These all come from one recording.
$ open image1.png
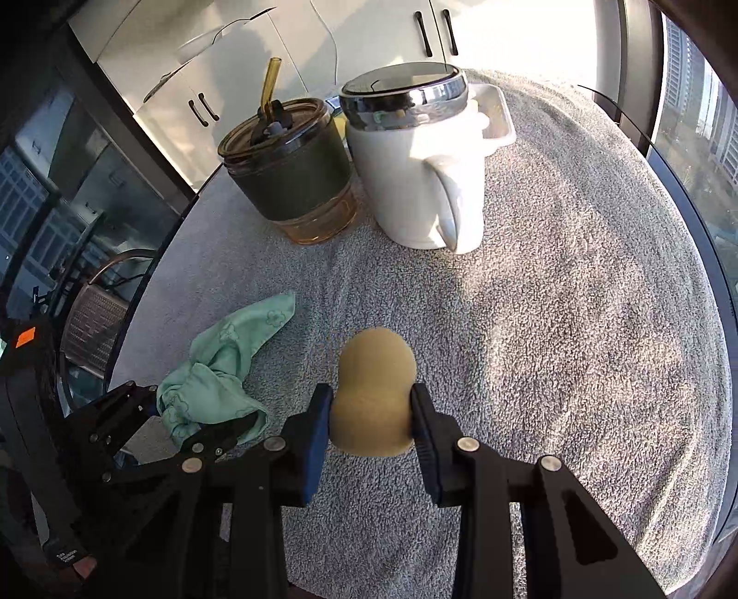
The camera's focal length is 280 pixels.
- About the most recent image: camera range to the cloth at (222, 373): 149 millimeters.
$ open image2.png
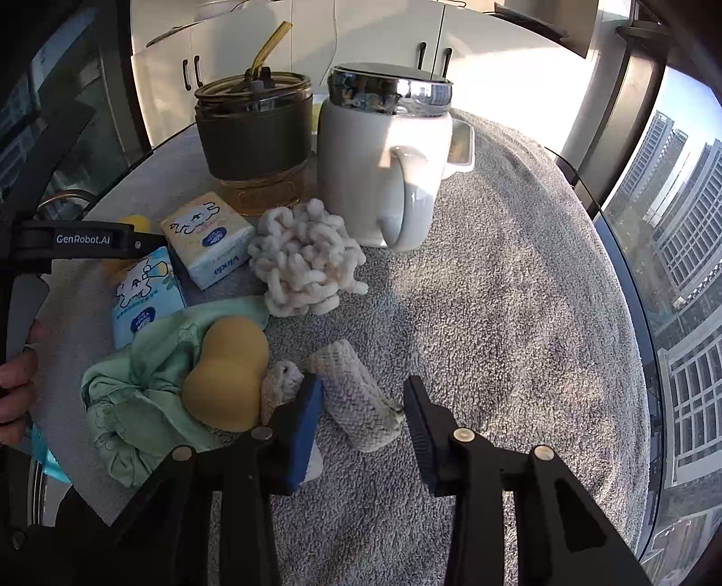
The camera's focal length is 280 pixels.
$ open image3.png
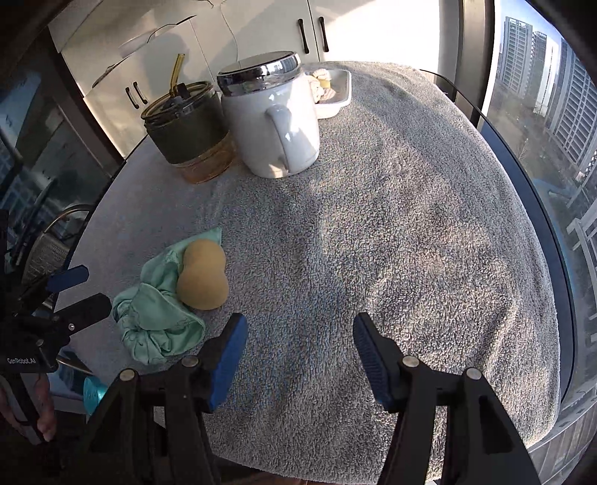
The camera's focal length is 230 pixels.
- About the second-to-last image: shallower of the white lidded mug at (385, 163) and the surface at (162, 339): The surface at (162, 339).
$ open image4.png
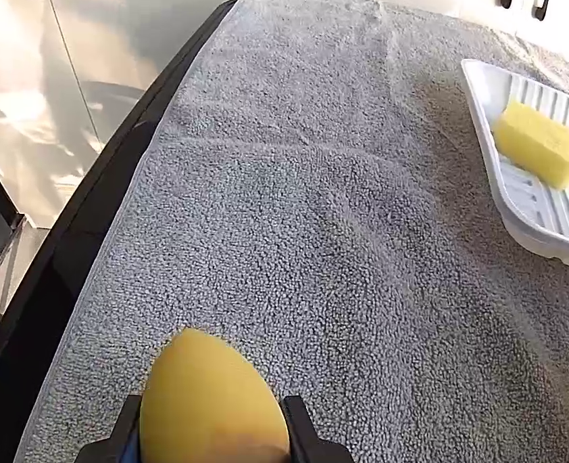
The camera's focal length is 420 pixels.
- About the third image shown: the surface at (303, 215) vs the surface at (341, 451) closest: The surface at (341, 451).
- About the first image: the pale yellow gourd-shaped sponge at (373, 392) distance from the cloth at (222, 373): 100 millimeters.
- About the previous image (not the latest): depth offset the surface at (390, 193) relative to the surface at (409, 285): 42 millimeters.
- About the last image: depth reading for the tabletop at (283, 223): 213 millimeters.
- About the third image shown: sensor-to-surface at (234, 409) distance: 131 millimeters.
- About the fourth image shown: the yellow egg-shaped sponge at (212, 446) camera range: 79 millimeters.
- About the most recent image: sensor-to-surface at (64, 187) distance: 972 millimeters.
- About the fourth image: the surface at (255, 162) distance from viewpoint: 239 millimeters.
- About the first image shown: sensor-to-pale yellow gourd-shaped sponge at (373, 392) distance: 105 millimeters.
